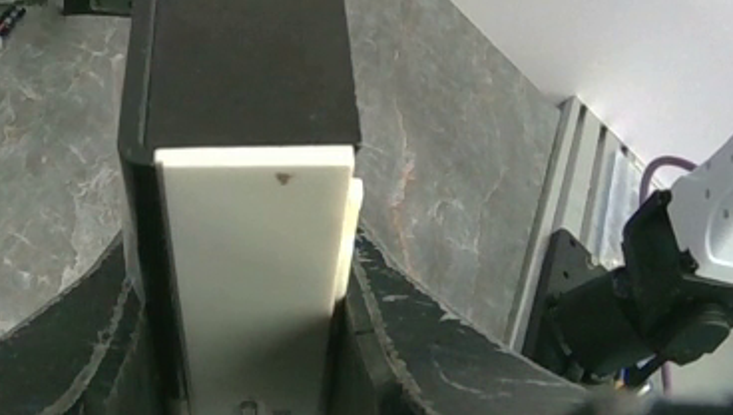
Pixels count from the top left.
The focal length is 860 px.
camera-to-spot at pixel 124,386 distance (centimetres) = 7.8
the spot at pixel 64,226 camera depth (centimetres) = 41.6
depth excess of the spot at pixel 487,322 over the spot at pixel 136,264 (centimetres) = 52.0
